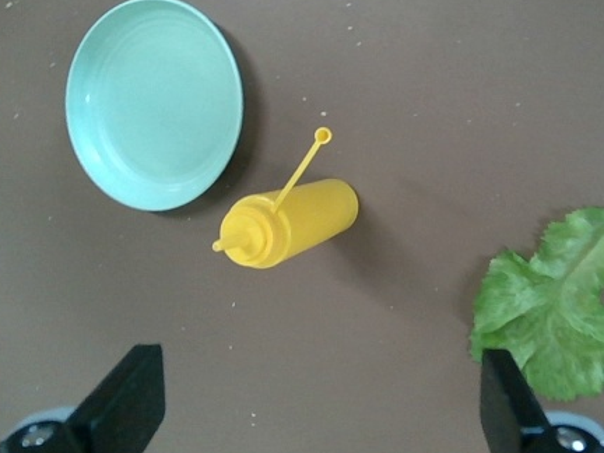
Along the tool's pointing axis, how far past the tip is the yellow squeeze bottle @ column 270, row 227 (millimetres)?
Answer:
167 millimetres
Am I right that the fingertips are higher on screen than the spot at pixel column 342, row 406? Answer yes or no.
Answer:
Yes
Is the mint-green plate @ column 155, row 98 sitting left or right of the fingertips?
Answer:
Left
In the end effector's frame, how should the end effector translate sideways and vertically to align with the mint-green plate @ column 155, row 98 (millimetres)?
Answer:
Left: 186 millimetres / up: 80 millimetres
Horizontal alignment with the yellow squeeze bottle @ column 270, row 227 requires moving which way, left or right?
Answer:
Left
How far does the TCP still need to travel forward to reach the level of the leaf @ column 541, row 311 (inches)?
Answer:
9.6 inches
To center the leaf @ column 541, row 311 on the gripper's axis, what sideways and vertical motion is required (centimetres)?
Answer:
Right: 15.1 centimetres / down: 8.3 centimetres
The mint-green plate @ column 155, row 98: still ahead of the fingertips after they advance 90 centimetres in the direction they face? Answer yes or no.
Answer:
No
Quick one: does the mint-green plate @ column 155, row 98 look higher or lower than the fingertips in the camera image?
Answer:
Higher
